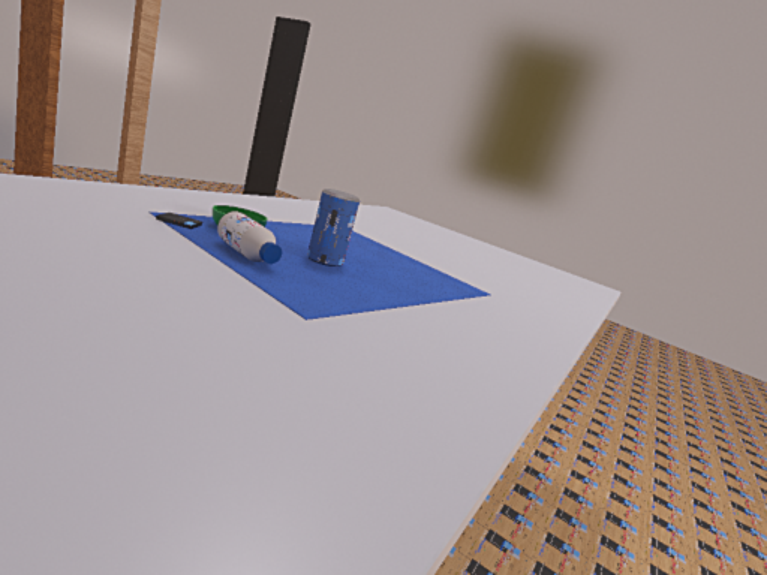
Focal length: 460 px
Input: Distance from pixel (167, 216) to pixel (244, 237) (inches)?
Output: Approximately 7.6 in.
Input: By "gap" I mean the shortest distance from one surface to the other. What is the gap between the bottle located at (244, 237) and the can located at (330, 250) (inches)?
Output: Approximately 3.3 in.
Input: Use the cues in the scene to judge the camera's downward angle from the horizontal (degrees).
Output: Approximately 16 degrees.
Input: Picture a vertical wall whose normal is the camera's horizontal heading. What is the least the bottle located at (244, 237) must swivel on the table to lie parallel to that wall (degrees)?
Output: Approximately 47 degrees.
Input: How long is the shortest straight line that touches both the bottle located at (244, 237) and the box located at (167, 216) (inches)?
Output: Approximately 2.5 in.
